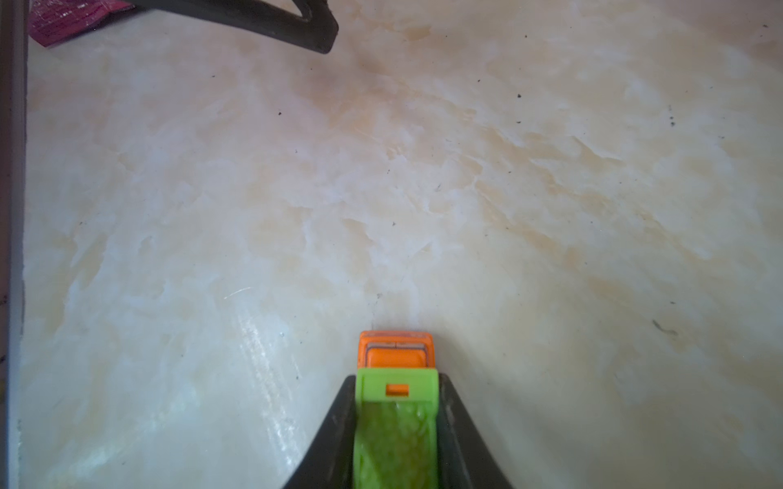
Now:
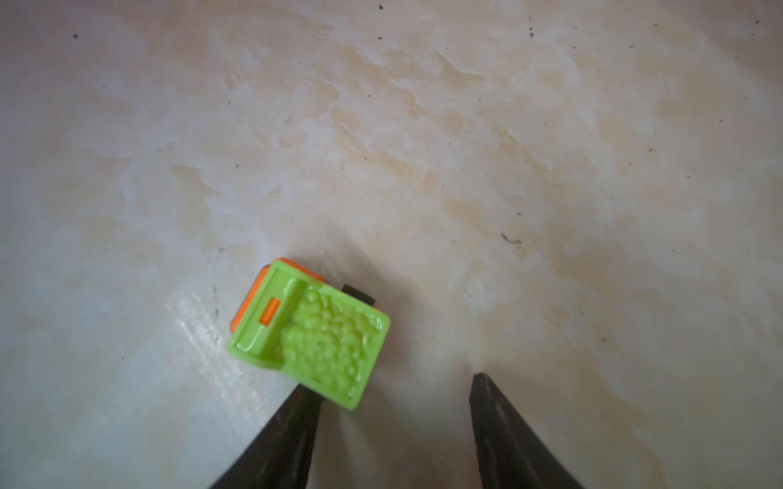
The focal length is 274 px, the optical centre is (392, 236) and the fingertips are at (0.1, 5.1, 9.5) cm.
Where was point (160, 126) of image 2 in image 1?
[335, 185]
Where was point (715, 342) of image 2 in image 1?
out of view
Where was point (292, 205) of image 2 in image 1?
[441, 264]
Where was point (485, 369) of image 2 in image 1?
[645, 467]
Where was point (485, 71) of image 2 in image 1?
[625, 156]
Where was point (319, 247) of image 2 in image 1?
[465, 307]
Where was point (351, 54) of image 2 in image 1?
[493, 135]
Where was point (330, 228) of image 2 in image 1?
[475, 290]
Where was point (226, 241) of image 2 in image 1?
[383, 288]
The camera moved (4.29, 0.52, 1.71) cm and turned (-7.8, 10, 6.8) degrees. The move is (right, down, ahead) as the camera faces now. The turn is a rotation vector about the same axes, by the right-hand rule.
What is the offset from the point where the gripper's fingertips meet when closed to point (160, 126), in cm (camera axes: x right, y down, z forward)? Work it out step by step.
In image 1: (335, 185)
Lens distortion: small
With the camera's turn undone = (335, 185) rotated by (7.8, -10, -6.8) degrees = (271, 152)
Disparity in x = 271 - 160 = 111 px
Pixels from centre = 271 - 392 = -121 px
Depth = (focal length * move right - pixels from centre * move ahead) / disparity = (274 * 4.29 - (-121) * 1.71) / 111 = (1175.46 - (-206.91)) / 111 = 1382.37 / 111 = 12.5 cm
Right of the camera ~ -10.7 cm
Down from the camera ~ -4.6 cm
From the fingertips = (right, down, depth) - fingertips = (-10.7, -4.6, 12.5) - (0.1, 5.1, 9.5) = (-10.8, -9.7, 3.0) cm
Would the fingertips close on that exact spot? no
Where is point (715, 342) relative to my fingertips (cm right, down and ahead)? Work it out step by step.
In image 1: out of view, so can't triangulate
Estimated depth ~ 11.0 cm
Right of the camera ~ 13.0 cm
Down from the camera ~ 4.0 cm
From the fingertips = (right, down, depth) - fingertips = (13.0, 4.0, 11.0) - (0.1, 5.1, 9.5) = (12.9, -1.1, 1.5) cm
Would the fingertips close on that exact spot? no
